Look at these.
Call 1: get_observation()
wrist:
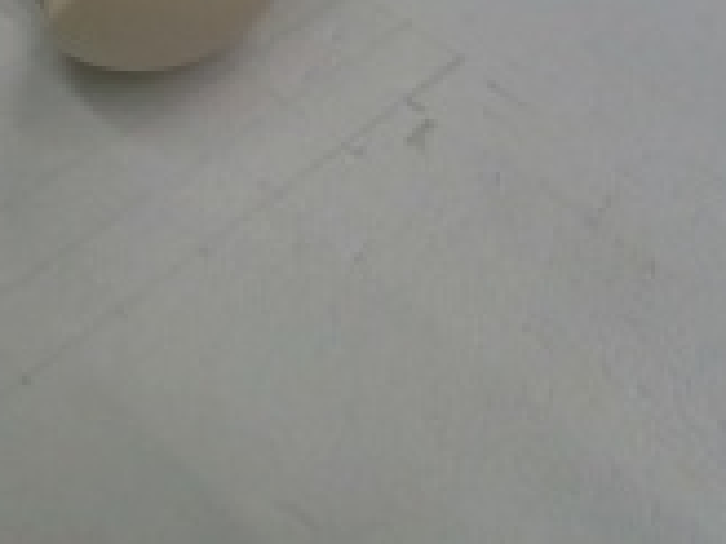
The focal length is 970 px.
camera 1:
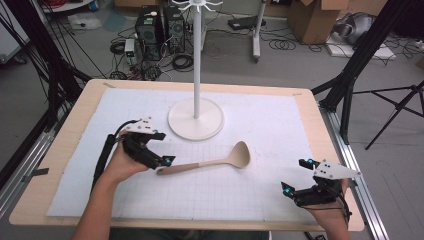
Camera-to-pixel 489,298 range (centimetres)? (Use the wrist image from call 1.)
Approximately 21.1 cm.
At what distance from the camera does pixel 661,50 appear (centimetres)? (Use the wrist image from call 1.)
That's 27.1 cm.
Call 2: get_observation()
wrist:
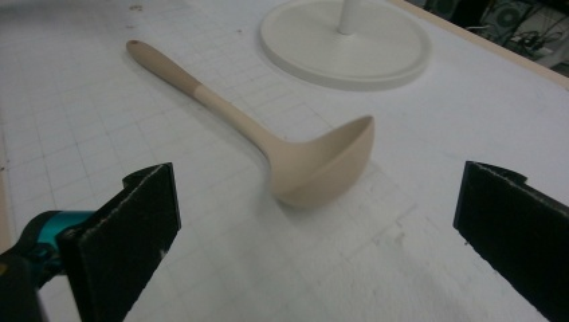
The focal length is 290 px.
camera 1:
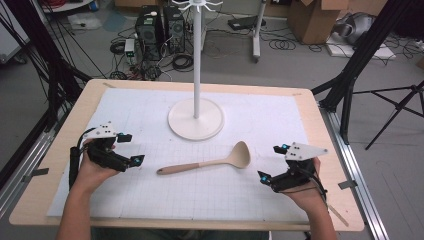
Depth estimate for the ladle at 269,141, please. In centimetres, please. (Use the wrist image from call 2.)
Approximately 24.5 cm.
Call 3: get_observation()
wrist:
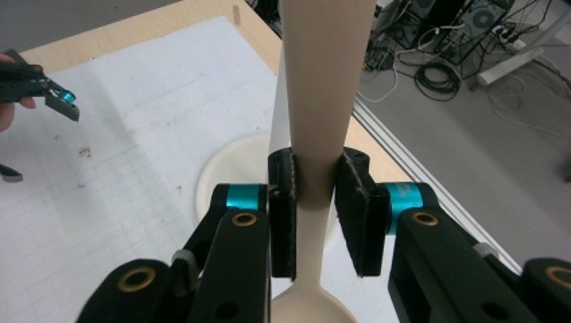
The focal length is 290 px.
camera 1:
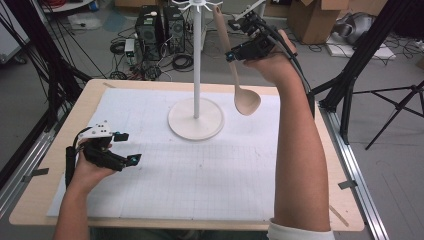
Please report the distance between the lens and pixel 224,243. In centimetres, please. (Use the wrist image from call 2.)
Roughly 18.7 cm.
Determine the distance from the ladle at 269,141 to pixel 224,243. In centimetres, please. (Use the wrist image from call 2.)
Straight line: 9.4 cm.
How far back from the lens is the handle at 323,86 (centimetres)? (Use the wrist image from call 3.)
I'd estimate 7.3 cm.
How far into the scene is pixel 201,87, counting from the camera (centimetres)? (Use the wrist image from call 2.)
The depth is 27.0 cm.
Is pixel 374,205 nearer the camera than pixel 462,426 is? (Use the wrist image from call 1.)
no
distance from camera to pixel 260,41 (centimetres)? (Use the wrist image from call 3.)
The camera is 59.6 cm from pixel 260,41.
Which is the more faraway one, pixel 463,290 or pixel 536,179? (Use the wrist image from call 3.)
Pixel 536,179, it's more distant.
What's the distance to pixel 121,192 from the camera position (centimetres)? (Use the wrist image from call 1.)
Depth: 21.5 cm.
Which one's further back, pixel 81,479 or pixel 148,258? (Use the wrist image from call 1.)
Pixel 148,258.
